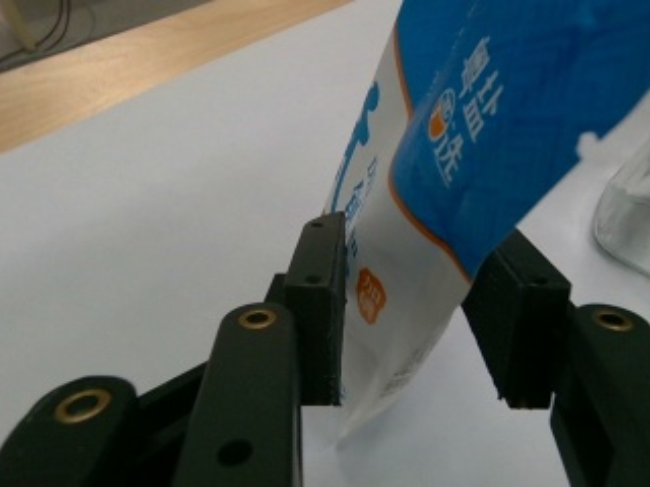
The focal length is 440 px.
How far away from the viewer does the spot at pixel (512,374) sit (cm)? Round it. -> That's 8 cm.
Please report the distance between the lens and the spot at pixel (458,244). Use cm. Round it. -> It's 7 cm away.
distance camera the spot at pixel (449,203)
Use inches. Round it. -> I'd estimate 3 in.
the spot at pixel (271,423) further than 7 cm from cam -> no
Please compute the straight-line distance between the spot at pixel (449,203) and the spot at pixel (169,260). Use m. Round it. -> Best guess: 0.18 m.
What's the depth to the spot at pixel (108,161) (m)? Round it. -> About 0.26 m.
